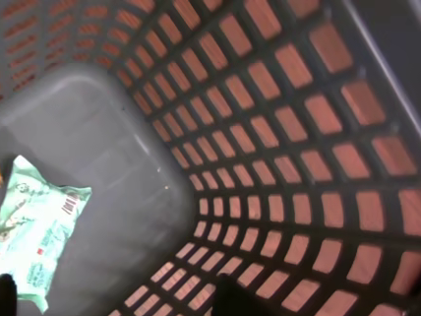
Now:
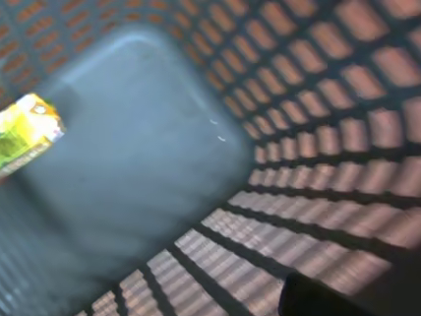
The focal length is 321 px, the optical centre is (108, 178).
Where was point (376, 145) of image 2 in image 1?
[327, 224]
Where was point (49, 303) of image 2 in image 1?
out of view
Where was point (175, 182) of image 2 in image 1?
[122, 234]
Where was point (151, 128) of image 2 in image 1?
[97, 177]
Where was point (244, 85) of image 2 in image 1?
[195, 142]
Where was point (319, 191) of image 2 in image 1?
[274, 262]
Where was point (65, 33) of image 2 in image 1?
[6, 75]
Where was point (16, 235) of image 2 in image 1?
out of view
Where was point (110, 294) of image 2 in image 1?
out of view
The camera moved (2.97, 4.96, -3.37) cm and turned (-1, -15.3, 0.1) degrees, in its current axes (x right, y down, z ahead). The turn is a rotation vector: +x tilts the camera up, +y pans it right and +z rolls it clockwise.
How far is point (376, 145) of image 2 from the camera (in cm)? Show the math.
Same point in image 1: (327, 224)
Lens distortion: small
With the camera's turn undone = (327, 224) rotated by (1, 15.3, -0.1) degrees = (484, 229)
Disparity in x = 484 - 376 = 108 px
Pixels from centre = 484 - 108 = 376 px
Depth = (focal length * move right - pixels from centre * move ahead) / disparity = (321 * 2.97 - 376 * (-3.37)) / 108 = (953.37 - (-1267.12)) / 108 = 2220.49 / 108 = 20.6 cm
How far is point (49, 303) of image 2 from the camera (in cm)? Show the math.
Same point in image 1: out of view, so can't triangulate
Depth by eye ≈ 35.5 cm
